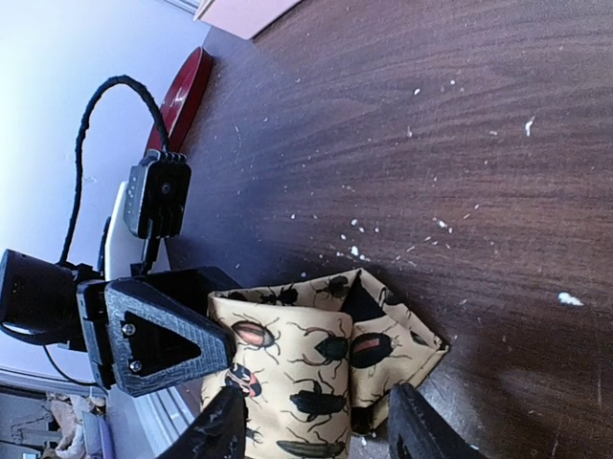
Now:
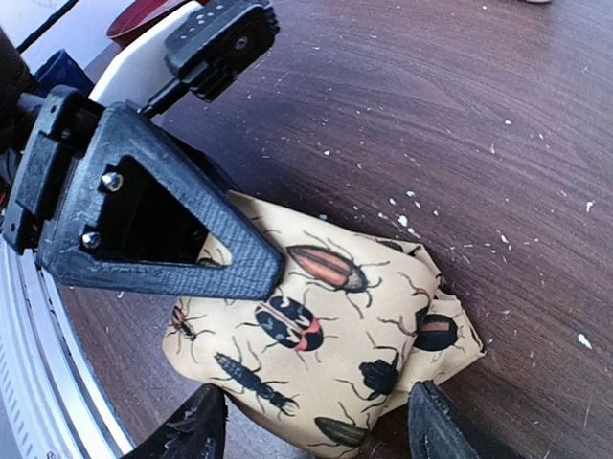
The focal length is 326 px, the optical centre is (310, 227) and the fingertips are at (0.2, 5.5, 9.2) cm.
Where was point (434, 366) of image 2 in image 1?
[374, 380]
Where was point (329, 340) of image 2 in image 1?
[264, 386]
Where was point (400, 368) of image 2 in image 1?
[341, 388]
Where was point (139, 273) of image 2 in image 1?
[164, 376]
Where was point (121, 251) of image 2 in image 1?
[160, 363]
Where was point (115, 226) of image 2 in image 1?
[148, 351]
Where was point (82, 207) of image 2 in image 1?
[121, 350]
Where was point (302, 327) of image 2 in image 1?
[246, 382]
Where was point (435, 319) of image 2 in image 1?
[364, 339]
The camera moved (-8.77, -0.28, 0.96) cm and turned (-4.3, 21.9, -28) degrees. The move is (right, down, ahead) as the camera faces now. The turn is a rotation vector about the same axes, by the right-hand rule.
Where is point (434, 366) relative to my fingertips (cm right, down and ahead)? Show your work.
Match in image 1: (374, 380)
Lens distortion: significant, but it mostly cancels in the depth
Without the rotation = (374, 380) rotated by (4.3, -21.9, 28) degrees = (178, 339)
Shift in x = 178 − 434 = -256 px
Pixels from centre = 178 − 310 = -132 px
Depth = (focal length × move right − pixels from centre × move ahead) / shift = (326 × (-8.77) − (-132) × 0.96) / (-256) = (-2859.02 − (-126.72)) / (-256) = -2732.3 / (-256) = 10.7 cm
Right of the camera ≈ 4.6 cm
Down from the camera ≈ 5.1 cm
Offset = (right, down, depth) − fingertips = (4.6, 5.1, 10.7) − (0.2, 5.5, 9.2) = (4.4, -0.4, 1.5) cm
Would the fingertips close on that exact spot? no
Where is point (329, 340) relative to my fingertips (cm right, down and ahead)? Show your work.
Match in image 1: (264, 386)
Lens distortion: significant, but it mostly cancels in the depth
Without the rotation = (264, 386) rotated by (4.3, -21.9, 28) degrees = (52, 305)
Shift in x = 52 − 329 = -277 px
Pixels from centre = 52 − 310 = -258 px
Depth = (focal length × move right − pixels from centre × move ahead) / shift = (326 × (-8.77) − (-258) × 0.96) / (-277) = (-2859.02 − (-247.68)) / (-277) = -2611.34 / (-277) = 9.4 cm
Right of the camera = (x − centre x) × depth / focal length = (329 − 310) × 9.4 / 326 = 0.5 cm
Down from the camera = (y − centre y) × depth / focal length = (340 − 227) × 9.4 / 326 = 3.3 cm
Offset = (right, down, depth) − fingertips = (0.5, 3.3, 9.4) − (0.2, 5.5, 9.2) = (0.3, -2.2, 0.2) cm
Would the fingertips close on that exact spot? maybe
